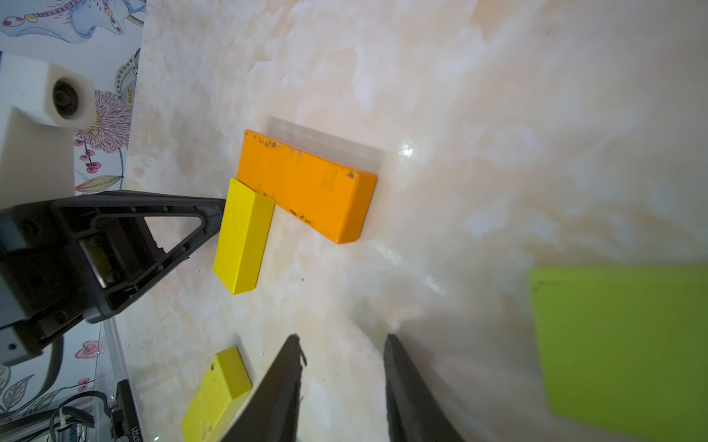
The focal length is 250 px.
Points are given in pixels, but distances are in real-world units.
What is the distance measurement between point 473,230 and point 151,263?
0.576 feet

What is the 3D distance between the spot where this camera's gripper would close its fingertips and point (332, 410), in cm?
4.0

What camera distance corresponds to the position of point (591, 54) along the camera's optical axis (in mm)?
64

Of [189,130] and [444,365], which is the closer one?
[444,365]

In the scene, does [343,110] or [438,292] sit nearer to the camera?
[438,292]

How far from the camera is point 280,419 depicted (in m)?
0.067

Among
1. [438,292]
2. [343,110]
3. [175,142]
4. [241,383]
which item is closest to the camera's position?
[438,292]

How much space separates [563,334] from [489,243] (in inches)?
1.08

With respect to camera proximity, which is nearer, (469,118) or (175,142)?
(469,118)

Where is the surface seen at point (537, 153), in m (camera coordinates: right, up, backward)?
(0.054, 0.016, -0.070)

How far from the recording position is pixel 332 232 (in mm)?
99

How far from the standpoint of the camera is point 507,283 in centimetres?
7.4

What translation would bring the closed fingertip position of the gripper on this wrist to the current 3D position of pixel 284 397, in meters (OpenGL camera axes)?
(-0.019, 0.001, 0.023)

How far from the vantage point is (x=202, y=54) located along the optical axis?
0.216 m

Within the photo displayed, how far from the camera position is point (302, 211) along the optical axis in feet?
0.359

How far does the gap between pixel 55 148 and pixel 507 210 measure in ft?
0.736

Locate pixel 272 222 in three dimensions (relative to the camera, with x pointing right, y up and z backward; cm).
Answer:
(-4.4, -0.5, -14.7)

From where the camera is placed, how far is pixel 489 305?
0.252 feet

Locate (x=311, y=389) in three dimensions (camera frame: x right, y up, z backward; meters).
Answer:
(-0.018, -0.081, -0.124)

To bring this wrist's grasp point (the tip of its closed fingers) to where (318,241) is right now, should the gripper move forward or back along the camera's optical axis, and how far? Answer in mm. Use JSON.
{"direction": "forward", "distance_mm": 28}

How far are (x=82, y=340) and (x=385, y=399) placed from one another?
26.71 inches

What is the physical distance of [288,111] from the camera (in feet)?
0.461

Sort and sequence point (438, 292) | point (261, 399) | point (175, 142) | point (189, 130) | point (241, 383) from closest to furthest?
point (261, 399), point (438, 292), point (241, 383), point (189, 130), point (175, 142)

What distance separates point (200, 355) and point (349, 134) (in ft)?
0.690

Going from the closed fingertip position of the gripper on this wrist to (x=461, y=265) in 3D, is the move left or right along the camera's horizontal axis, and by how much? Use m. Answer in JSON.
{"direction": "right", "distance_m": 0.037}

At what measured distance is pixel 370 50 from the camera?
0.350 ft

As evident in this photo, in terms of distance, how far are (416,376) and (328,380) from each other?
60 millimetres
